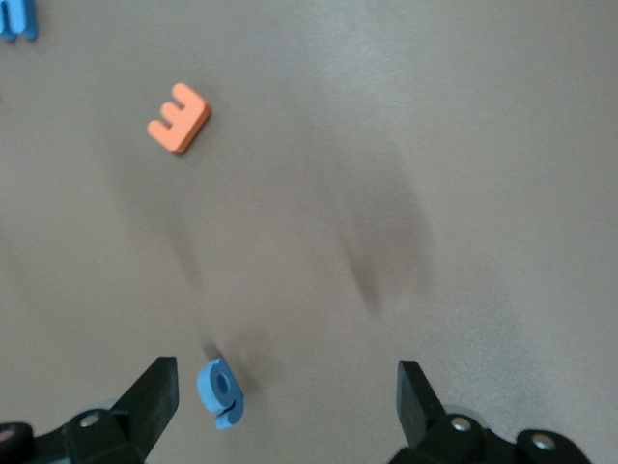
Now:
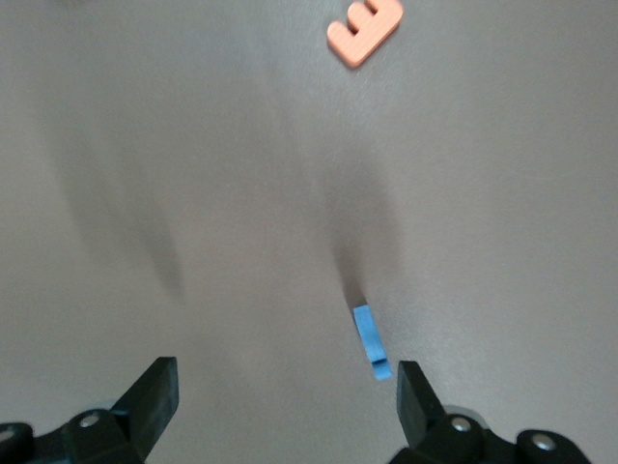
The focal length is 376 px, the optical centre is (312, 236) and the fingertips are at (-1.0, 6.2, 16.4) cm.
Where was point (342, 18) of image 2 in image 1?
[158, 117]
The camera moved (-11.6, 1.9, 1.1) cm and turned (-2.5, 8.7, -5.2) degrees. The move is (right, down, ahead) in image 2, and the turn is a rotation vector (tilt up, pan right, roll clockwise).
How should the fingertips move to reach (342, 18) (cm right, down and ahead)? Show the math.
In image 1: (158, 117)
Lens distortion: small
Without the rotation = (158, 117) rotated by (2.5, -8.7, 5.2) degrees = (97, 71)
Shift in x = 97 - 342 = -245 px
Pixels from centre = 97 - 312 = -215 px
Depth = (focal length * move right - pixels from centre * move ahead) / shift = (376 * (-11.6) - (-215) * 1.1) / (-245) = (-4361.6 - (-236.5)) / (-245) = -4125.1 / (-245) = 16.8 cm
Right of the camera = (x - centre x) * depth / focal length = (342 - 312) * 16.8 / 376 = 1.3 cm
Down from the camera = (y - centre y) * depth / focal length = (18 - 236) * 16.8 / 376 = -9.7 cm
From the fingertips = (right, down, depth) - fingertips = (1.3, -9.7, 16.8) - (-1.0, 6.2, 16.4) = (2.3, -15.9, 0.4) cm
Between the fingers? no
